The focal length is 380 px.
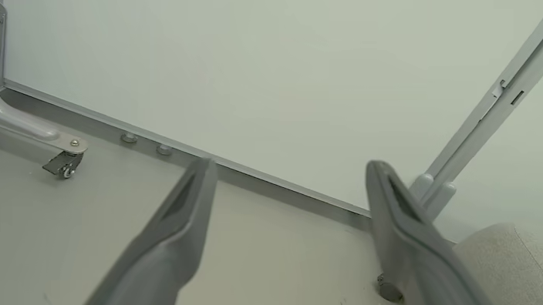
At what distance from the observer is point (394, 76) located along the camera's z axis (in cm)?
76.1

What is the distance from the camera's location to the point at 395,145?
33.31 inches

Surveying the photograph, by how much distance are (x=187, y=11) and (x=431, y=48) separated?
1.547 ft

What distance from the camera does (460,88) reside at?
0.772 metres

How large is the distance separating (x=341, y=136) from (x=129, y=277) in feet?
2.602

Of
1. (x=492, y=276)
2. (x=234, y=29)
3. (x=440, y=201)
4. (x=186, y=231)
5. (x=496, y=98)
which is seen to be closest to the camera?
(x=186, y=231)

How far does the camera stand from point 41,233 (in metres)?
0.642

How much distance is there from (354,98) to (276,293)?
42.5 centimetres

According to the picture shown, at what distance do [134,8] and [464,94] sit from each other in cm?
67.7

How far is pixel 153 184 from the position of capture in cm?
83.6

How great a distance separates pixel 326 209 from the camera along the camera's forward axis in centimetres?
101.5

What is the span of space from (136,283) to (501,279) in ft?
2.185

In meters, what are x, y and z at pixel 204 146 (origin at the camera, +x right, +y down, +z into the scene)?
(-0.152, -0.013, 0.862)

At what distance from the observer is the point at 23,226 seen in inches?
25.15

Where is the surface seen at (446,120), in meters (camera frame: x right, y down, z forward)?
(0.381, -0.070, 0.811)

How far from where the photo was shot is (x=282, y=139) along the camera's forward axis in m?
0.847

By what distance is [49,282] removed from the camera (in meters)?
0.585

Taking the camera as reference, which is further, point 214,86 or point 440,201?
point 440,201

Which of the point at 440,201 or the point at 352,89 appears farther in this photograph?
the point at 440,201

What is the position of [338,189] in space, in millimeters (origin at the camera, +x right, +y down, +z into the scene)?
(163, 91, 918)

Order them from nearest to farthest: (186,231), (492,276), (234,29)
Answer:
(186,231) < (492,276) < (234,29)

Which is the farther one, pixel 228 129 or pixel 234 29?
pixel 228 129

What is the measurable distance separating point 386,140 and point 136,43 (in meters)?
0.561
